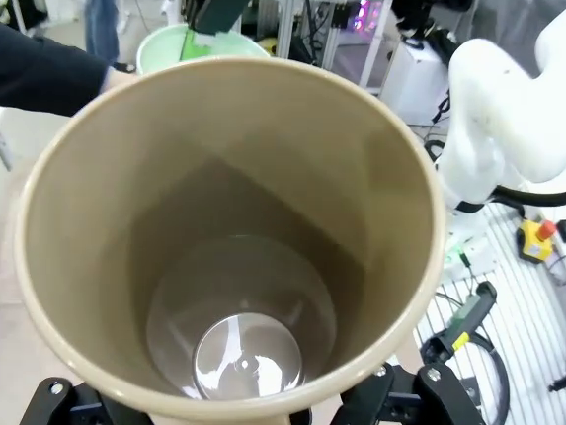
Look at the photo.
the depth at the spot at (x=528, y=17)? about 234.9 centimeters
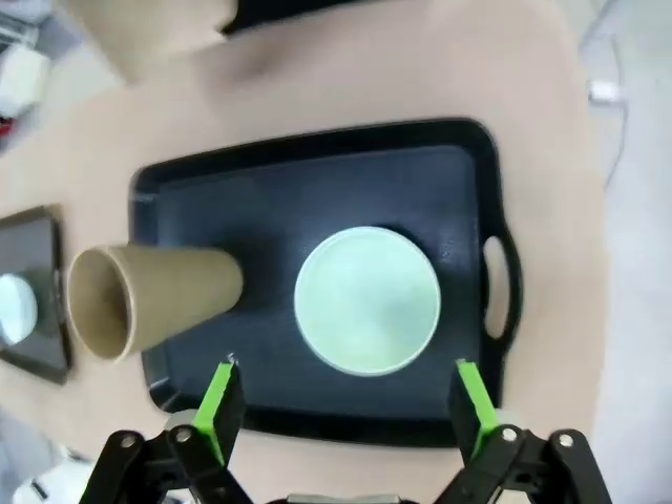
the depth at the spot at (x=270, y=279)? about 37.4 centimeters
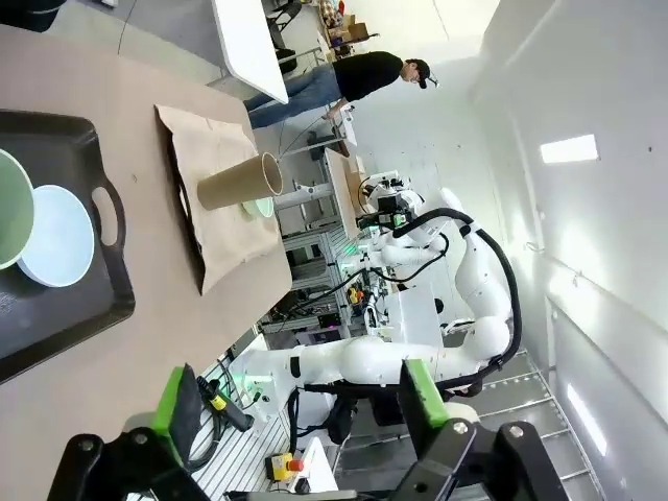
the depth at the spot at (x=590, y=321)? about 276.7 centimeters
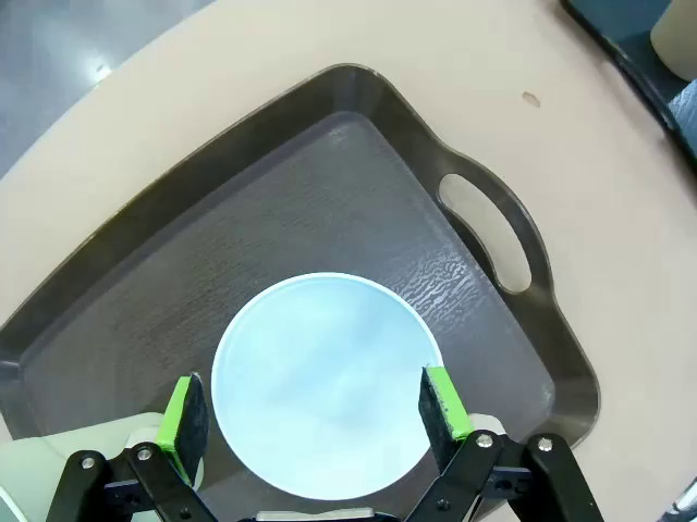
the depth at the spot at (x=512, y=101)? about 25.6 centimeters
